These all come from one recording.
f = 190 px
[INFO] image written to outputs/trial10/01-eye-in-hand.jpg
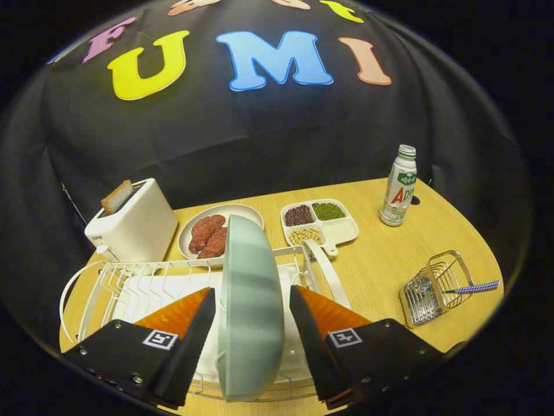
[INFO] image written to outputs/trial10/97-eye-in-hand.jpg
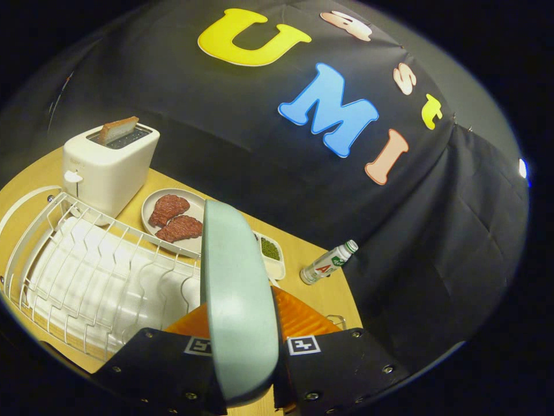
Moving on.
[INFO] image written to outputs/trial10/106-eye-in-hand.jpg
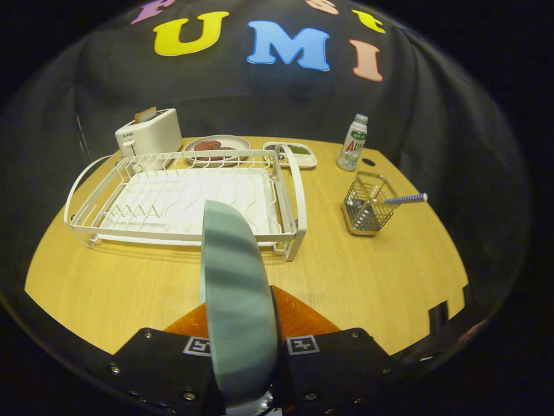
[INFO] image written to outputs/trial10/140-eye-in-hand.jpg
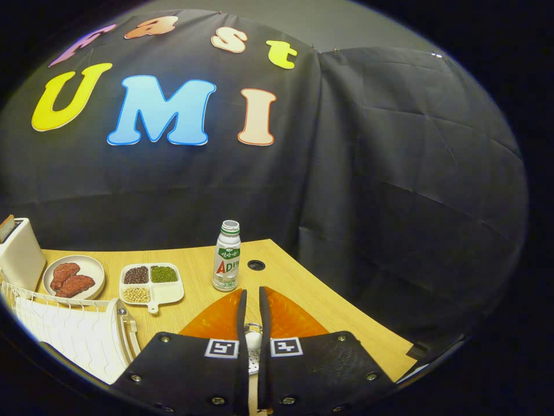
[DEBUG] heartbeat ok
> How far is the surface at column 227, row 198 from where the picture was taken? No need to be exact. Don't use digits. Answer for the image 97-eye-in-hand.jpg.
seven hundred nineteen millimetres
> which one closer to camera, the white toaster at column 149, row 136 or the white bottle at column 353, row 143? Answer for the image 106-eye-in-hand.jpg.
the white toaster
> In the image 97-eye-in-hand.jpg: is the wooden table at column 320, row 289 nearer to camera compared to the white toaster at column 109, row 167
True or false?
false
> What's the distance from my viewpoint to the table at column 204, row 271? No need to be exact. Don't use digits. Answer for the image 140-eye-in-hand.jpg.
four hundred sixty-eight millimetres
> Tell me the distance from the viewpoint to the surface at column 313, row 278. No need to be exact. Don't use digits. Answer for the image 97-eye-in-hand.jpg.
five hundred three millimetres
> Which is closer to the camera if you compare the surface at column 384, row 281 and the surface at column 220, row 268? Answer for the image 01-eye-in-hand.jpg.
the surface at column 384, row 281
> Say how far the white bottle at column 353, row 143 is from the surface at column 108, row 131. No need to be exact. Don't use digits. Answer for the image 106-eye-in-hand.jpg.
one thousand fifty-eight millimetres
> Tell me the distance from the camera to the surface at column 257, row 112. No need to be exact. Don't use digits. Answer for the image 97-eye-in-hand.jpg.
five hundred forty-seven millimetres
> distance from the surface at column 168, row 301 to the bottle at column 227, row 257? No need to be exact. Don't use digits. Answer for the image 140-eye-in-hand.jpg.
one hundred seventy-six millimetres
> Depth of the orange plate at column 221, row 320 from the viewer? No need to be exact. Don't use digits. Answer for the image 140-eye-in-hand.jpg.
eighty-four millimetres
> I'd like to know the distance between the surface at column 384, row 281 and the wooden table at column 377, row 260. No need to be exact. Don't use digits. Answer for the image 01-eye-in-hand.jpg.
fifty-four millimetres
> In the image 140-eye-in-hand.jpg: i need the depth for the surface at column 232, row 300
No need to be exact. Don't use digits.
one hundred ten millimetres
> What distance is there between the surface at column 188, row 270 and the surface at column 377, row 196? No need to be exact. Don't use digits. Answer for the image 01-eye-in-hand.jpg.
five hundred thirty-seven millimetres
